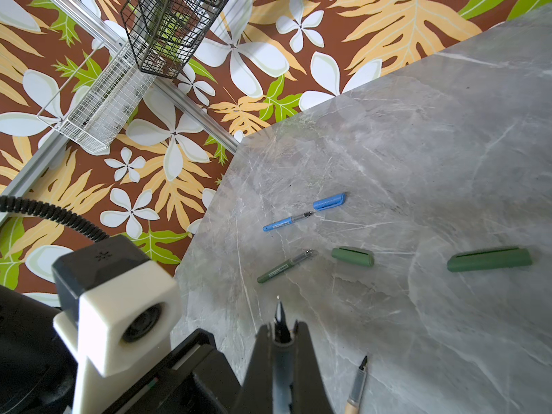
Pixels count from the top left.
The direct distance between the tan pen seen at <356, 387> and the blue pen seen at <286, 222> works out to 25.4 cm.
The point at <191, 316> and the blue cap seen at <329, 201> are 39.6 cm apart.
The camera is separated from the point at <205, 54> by 59.0 cm.
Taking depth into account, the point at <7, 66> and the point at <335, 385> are 87.8 cm apart.
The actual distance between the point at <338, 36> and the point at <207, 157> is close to 57.0 cm.
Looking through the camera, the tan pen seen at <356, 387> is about 23.9 cm away.
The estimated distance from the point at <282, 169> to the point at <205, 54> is 34.3 cm.
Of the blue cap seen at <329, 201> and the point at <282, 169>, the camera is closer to the blue cap seen at <329, 201>.
